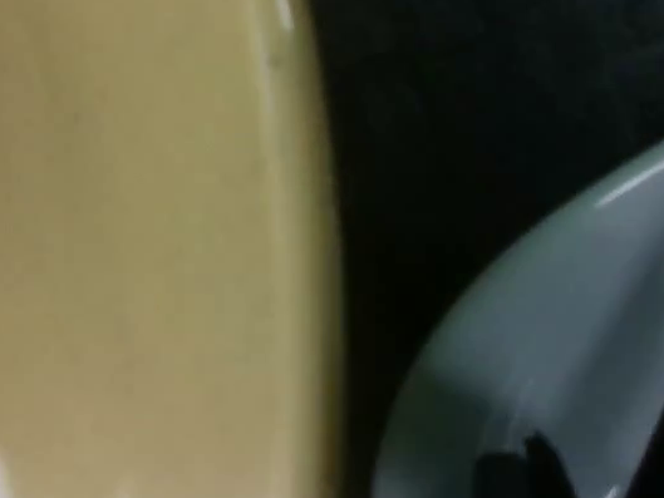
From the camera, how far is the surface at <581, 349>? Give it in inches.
5.1 inches.

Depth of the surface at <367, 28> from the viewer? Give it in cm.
14.4 centimeters.

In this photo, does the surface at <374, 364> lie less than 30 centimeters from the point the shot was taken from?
Yes.

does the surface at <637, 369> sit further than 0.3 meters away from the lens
No.

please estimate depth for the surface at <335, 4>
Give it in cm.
14.4 centimeters.

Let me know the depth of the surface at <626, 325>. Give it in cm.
12.8 centimeters.

